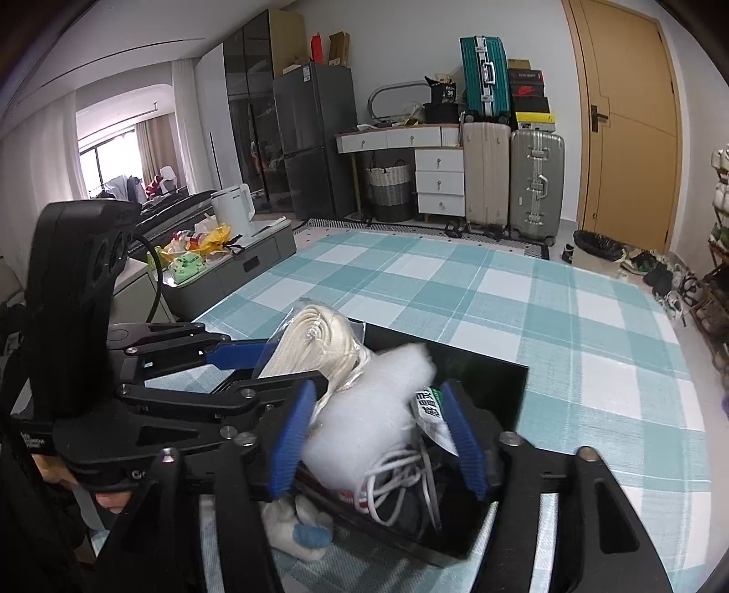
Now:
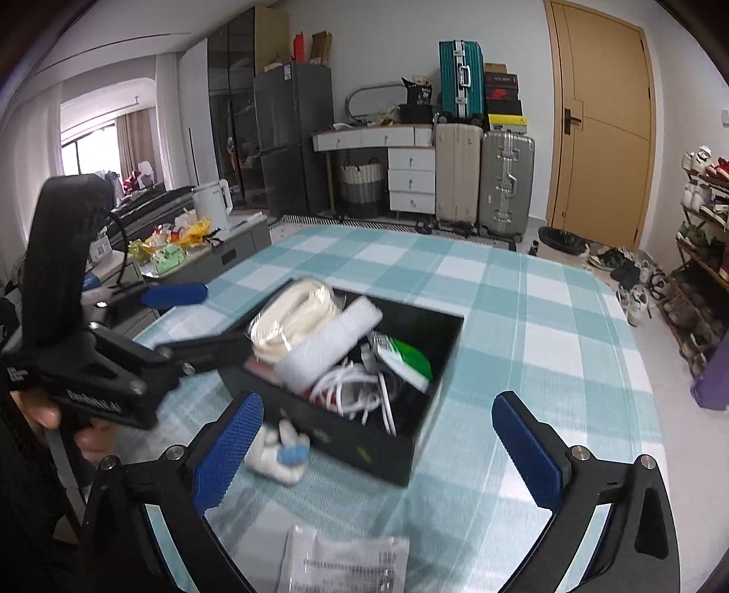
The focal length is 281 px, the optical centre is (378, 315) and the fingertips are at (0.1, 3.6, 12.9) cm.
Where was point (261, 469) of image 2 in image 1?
[275, 544]
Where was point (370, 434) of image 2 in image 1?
[412, 543]
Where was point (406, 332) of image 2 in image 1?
[455, 378]
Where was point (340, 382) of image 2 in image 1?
[376, 472]
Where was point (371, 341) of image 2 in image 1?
[412, 401]
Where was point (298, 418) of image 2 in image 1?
[319, 498]
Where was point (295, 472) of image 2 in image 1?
[316, 552]
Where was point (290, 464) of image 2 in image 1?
[310, 545]
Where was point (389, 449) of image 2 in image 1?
[433, 551]
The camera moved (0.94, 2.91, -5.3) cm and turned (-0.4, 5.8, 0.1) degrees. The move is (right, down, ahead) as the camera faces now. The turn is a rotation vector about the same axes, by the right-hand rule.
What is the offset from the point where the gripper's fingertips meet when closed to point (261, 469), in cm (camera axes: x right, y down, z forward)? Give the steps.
Match in image 1: (275, 544)
Lens distortion: too large to triangulate
Estimated depth ≈ 16.7 cm
Right of the camera ≈ -8.4 cm
Down from the camera ≈ 11.0 cm
Offset = (right, down, depth) - fingertips = (-8.4, 11.0, 16.7) - (0.1, 3.6, 12.9) = (-8.5, 7.4, 3.8) cm
Would the fingertips close on that exact spot? no
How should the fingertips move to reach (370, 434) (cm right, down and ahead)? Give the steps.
Match in image 1: (412, 543)
Lens distortion: too large to triangulate
Estimated depth ≈ 14.1 cm
Right of the camera ≈ -0.4 cm
Down from the camera ≈ 6.3 cm
Offset = (right, down, depth) - fingertips = (-0.4, 6.3, 14.1) - (0.1, 3.6, 12.9) = (-0.5, 2.7, 1.2) cm
Would the fingertips close on that exact spot? no
